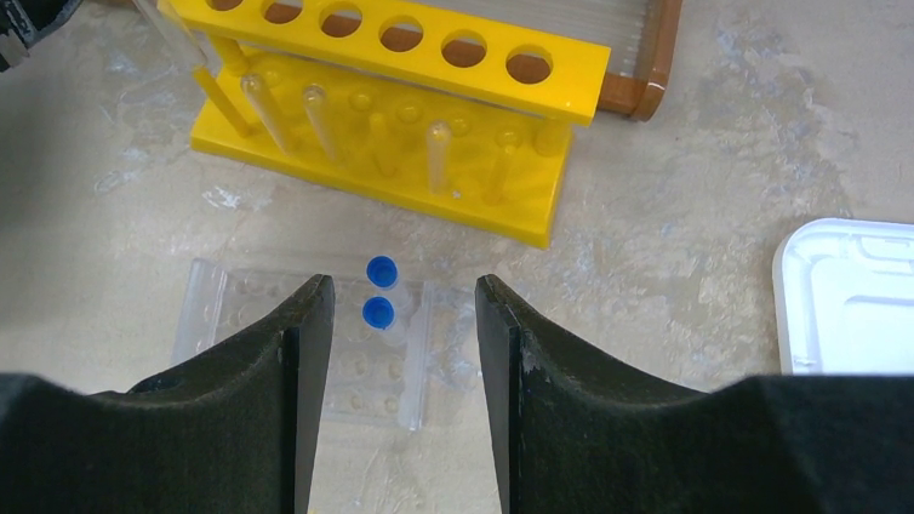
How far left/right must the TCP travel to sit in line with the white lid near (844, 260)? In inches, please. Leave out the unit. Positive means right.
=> 9.6
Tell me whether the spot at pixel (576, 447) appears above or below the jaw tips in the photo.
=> Below
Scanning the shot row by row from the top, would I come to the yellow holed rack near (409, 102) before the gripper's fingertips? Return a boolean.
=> True
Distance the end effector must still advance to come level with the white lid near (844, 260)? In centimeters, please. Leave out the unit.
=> 8.5
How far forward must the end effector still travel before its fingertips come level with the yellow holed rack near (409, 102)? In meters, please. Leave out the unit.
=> 0.187
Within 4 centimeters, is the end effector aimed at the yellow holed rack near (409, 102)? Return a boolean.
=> False
